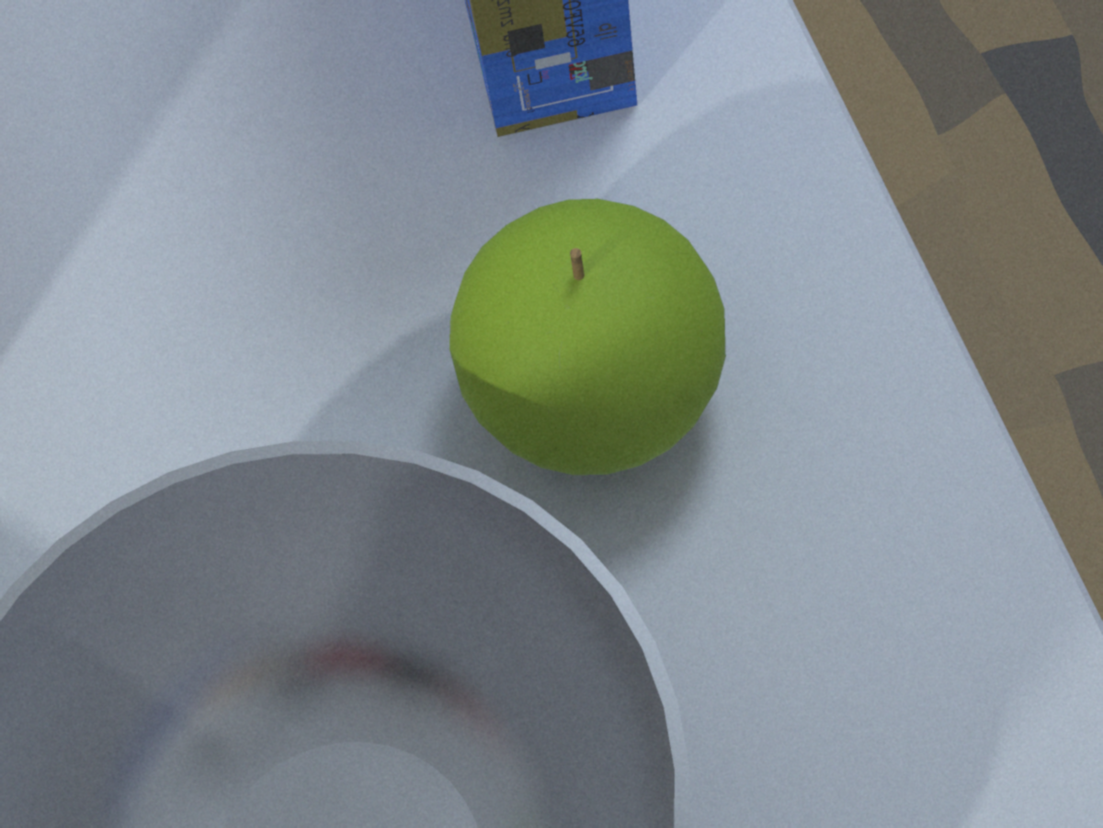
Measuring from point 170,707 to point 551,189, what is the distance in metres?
0.167

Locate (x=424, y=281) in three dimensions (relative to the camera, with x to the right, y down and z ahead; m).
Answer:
(-0.032, -0.034, 0.578)

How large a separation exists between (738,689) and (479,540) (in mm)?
75

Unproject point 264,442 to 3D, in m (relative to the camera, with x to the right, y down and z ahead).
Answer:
(-0.071, 0.007, 0.563)

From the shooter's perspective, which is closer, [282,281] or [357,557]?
[357,557]

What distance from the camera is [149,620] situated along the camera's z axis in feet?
1.668

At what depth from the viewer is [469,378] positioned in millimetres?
520

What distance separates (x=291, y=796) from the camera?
20.44 inches

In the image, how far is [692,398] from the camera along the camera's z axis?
1.698 feet

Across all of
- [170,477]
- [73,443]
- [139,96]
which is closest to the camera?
[170,477]

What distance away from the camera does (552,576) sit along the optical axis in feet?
1.600

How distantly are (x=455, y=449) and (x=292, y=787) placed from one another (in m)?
0.092

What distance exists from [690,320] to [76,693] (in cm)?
16.0

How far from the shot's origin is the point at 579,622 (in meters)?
0.489

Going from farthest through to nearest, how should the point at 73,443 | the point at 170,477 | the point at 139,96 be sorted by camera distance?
the point at 139,96, the point at 73,443, the point at 170,477

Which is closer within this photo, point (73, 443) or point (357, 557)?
point (357, 557)

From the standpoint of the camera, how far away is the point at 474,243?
582mm

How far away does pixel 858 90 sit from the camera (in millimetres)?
1420

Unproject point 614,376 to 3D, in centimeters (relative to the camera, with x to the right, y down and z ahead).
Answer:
(1.4, -0.8, 50.4)

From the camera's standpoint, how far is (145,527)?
49.2 cm

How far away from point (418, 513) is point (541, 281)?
5.9 centimetres

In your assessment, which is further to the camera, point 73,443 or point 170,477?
point 73,443

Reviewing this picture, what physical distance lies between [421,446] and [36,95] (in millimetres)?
152
